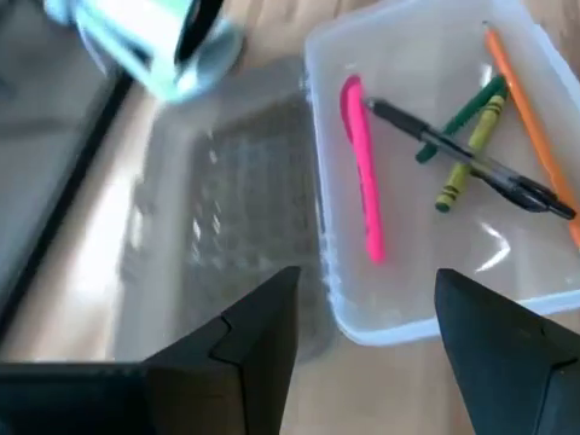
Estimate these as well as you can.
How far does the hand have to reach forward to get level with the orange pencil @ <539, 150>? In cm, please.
11.4 cm
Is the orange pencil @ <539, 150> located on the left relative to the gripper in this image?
Nope
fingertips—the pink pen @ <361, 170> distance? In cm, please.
13.6 cm
